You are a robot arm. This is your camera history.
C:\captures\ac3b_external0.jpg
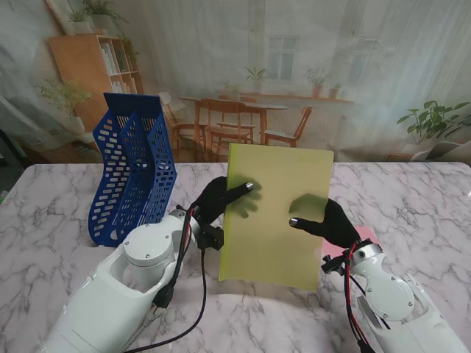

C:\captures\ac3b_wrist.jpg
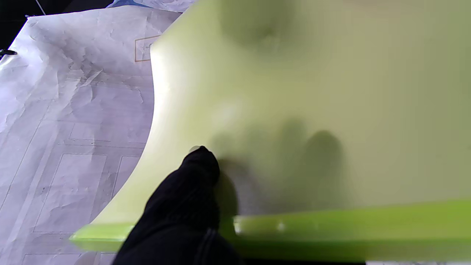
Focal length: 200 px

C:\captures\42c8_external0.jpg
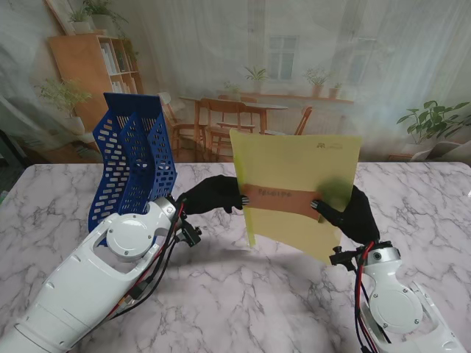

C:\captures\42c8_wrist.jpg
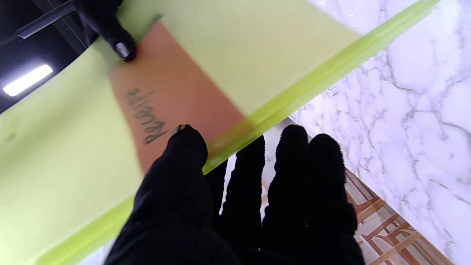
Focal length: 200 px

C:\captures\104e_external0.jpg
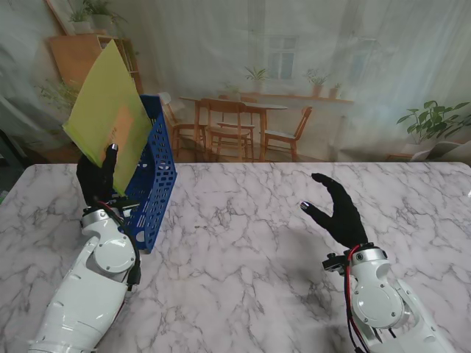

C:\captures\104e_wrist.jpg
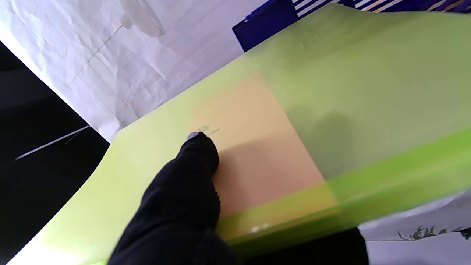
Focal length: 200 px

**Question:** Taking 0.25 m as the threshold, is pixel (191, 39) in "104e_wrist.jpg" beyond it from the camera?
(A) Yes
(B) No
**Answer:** (A) Yes

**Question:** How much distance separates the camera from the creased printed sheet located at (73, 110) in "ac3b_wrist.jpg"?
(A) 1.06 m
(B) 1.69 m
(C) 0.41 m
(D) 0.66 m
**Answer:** (D) 0.66 m

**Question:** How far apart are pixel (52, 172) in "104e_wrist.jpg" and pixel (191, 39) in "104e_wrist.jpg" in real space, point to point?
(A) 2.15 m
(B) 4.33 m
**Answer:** (A) 2.15 m

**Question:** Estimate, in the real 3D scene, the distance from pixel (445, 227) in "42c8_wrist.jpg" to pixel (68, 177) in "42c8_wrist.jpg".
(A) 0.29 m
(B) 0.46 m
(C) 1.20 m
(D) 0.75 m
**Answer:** (B) 0.46 m

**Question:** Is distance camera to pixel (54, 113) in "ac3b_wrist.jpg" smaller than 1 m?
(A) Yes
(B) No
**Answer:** (A) Yes

